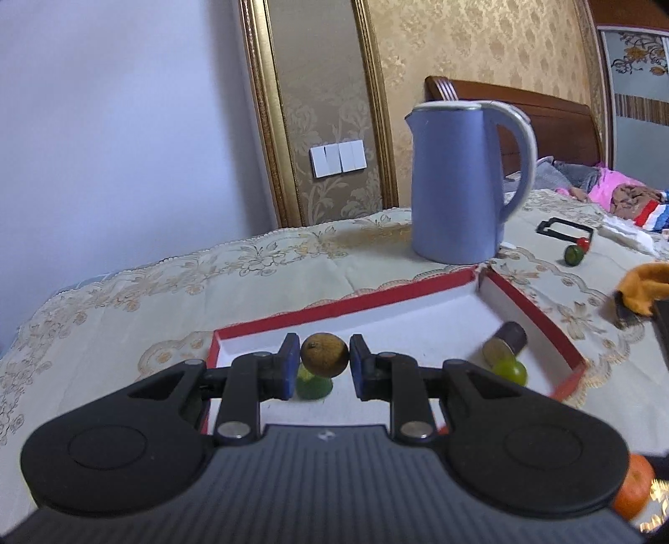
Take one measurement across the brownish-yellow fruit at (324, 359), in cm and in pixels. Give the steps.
Physical size ≈ 2.1 cm
Endpoints: (324, 332), (324, 377)
Size in the image = 377 − 332 = 45 px
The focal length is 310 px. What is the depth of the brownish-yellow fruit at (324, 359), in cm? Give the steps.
Distance = focal length × physical size / size in the image = 310 × 2.1 / 45 = 14.5 cm
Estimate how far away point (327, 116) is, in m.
0.842
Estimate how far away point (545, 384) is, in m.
0.214
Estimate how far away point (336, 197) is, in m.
0.940
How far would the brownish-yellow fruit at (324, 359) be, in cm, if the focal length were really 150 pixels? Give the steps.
Distance = focal length × physical size / size in the image = 150 × 2.1 / 45 = 7.0 cm
